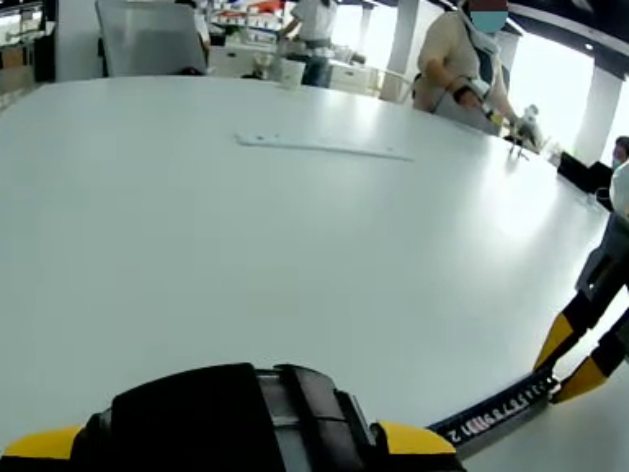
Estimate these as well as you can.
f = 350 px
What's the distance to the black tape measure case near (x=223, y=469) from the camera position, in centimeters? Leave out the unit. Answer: 5.4
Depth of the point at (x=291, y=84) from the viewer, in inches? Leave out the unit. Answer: 35.7
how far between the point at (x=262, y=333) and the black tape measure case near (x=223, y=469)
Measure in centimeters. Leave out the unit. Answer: 14.3
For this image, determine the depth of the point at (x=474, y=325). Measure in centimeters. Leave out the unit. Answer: 25.4
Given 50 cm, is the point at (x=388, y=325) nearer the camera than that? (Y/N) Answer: Y.
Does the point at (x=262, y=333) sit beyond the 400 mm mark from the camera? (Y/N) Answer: N.
